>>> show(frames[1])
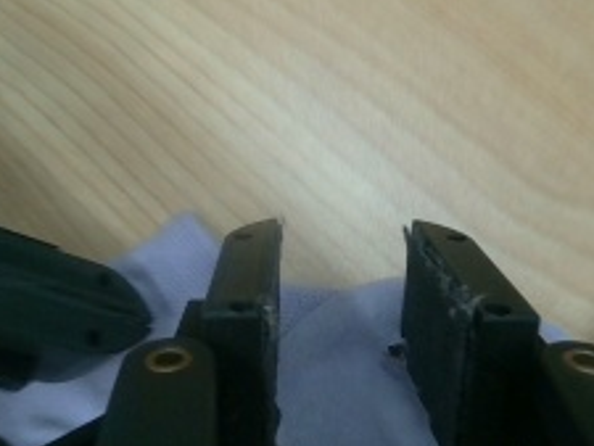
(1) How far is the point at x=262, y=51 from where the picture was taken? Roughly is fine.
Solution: Roughly 155 millimeters.
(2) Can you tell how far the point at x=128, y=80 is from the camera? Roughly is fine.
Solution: Roughly 152 millimeters.
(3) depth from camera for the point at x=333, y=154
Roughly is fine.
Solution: Roughly 141 millimeters.
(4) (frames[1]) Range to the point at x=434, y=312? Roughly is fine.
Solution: Roughly 85 millimeters.
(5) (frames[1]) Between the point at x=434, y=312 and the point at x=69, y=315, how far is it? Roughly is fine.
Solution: Roughly 61 millimeters.
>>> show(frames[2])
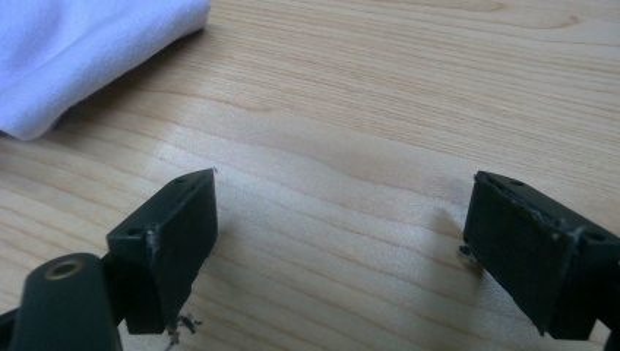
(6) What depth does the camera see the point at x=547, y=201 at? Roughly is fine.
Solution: Roughly 70 millimeters.
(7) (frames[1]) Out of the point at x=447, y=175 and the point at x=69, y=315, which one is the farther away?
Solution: The point at x=447, y=175.
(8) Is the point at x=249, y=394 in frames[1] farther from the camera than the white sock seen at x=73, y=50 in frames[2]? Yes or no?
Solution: No.
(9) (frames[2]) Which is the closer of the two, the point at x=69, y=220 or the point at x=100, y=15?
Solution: The point at x=69, y=220.
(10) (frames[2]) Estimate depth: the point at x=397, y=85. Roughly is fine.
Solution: Roughly 131 millimeters.
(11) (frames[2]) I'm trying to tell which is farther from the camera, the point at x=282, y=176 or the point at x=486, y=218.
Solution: The point at x=282, y=176.
